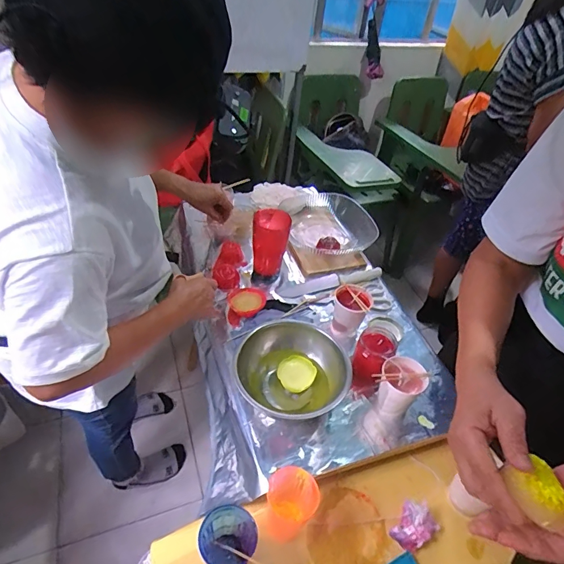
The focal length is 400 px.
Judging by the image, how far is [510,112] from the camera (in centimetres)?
110.1

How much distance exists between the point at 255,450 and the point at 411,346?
1.217ft

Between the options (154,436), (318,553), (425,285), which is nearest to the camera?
(318,553)

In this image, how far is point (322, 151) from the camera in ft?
5.370

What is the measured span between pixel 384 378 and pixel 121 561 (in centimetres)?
96.9

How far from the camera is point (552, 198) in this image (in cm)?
49.2

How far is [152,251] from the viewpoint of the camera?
65.0cm

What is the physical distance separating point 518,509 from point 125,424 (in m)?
0.814

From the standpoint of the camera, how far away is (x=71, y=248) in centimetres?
47.4

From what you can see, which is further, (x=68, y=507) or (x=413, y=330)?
(x=68, y=507)

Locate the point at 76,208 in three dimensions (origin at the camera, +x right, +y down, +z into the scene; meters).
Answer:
(-0.242, -0.087, 0.477)

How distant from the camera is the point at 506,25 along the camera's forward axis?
5.683 feet

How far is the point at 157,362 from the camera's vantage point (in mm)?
1490

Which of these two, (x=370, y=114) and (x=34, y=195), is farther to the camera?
(x=370, y=114)

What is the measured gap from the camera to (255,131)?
1609mm

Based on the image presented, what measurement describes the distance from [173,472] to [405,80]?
179.3 centimetres

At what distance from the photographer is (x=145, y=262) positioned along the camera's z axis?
644mm

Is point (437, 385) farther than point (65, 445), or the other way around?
point (65, 445)

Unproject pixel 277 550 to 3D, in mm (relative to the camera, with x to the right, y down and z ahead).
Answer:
(-7, 372, 562)

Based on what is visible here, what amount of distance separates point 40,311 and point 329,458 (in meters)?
0.457

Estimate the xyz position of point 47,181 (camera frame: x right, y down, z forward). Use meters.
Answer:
(-0.258, -0.111, 0.447)

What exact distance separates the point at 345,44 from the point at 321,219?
40.01 inches

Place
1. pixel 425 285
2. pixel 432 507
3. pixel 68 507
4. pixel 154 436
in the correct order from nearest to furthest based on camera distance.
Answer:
pixel 432 507, pixel 68 507, pixel 154 436, pixel 425 285
